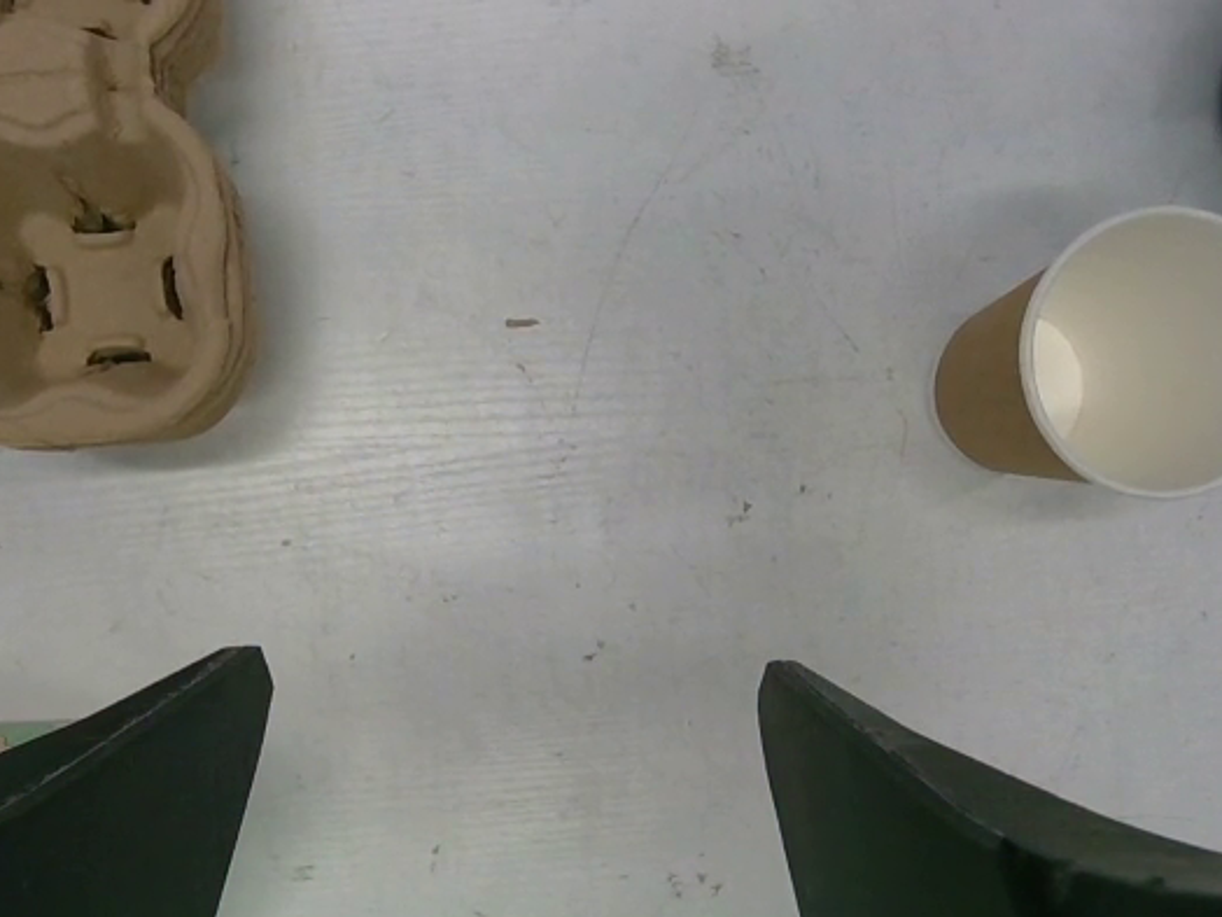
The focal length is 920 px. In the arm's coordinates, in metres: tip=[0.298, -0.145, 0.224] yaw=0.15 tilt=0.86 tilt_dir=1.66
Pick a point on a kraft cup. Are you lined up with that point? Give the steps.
Kraft cup: pixel (1129, 372)
Spot straight below the gripper: (498, 602)
Offset right in the image ≈ 0.243 m
Offset up in the image ≈ 0.090 m
Image right, in the arm's axes = (cos(yaw), sin(yaw)) = (cos(0.15), sin(0.15)) = (0.989, 0.149)
Image up, in the arm's axes = (-sin(yaw), cos(yaw)) = (-0.149, 0.989)
Move = offset right × image right + offset up × image up = 0.243 × (0.989, 0.149) + 0.090 × (-0.149, 0.989) = (0.227, 0.125) m
Target = tip + move = (0.298, -0.145) + (0.227, 0.125) = (0.525, -0.020) m
Length of the move = √(0.227² + 0.125²) = 0.259 m
Lined up (within 0.02 m)? 0.259 ≥ 0.02, so no
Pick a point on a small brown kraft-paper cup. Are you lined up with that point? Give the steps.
Small brown kraft-paper cup: pixel (989, 421)
Spot straight below the gripper: (498, 602)
Offset right in the image ≈ 0.169 m
Offset up in the image ≈ 0.065 m
Image right, in the arm's axes = (cos(yaw), sin(yaw)) = (cos(0.15), sin(0.15)) = (0.989, 0.149)
Image up, in the arm's axes = (-sin(yaw), cos(yaw)) = (-0.149, 0.989)
Move = offset right × image right + offset up × image up = 0.169 × (0.989, 0.149) + 0.065 × (-0.149, 0.989) = (0.157, 0.089) m
Target = tip + move = (0.298, -0.145) + (0.157, 0.089) = (0.455, -0.056) m
Length of the move = √(0.157² + 0.089²) = 0.180 m
Lined up (within 0.02 m)? 0.180 ≥ 0.02, so no
